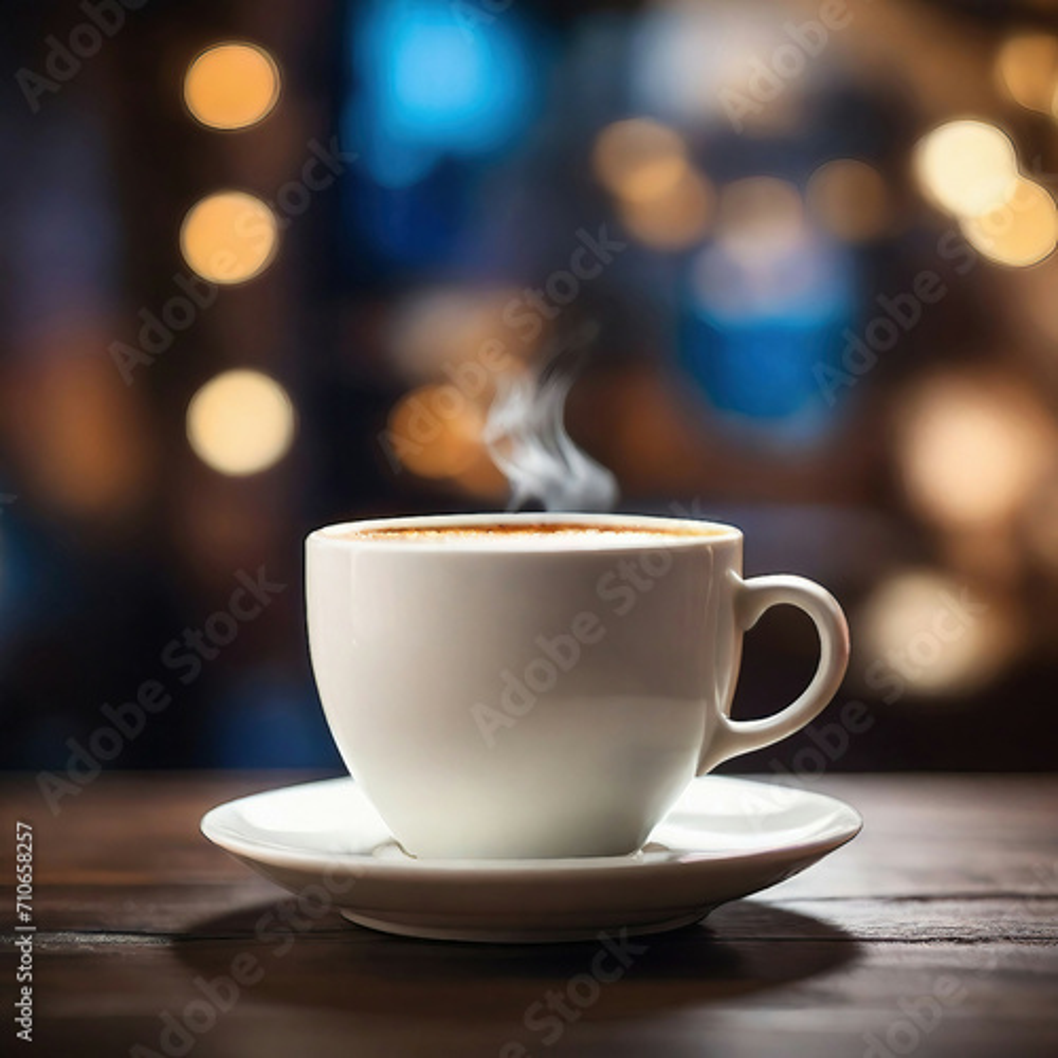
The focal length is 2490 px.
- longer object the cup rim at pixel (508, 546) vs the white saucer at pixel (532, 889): white saucer
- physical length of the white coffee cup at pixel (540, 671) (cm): 12
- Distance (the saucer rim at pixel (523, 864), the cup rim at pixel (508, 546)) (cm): 7
